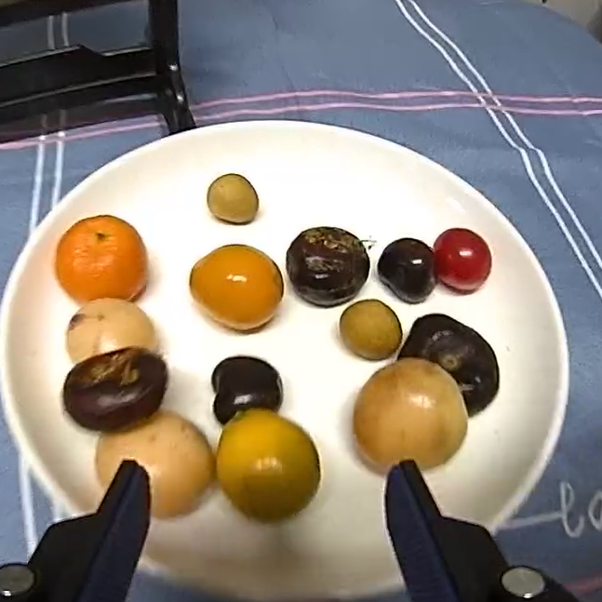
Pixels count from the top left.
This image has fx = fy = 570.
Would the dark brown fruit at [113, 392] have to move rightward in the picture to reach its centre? yes
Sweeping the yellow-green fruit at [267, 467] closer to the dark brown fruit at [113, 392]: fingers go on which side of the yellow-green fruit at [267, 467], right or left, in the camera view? right
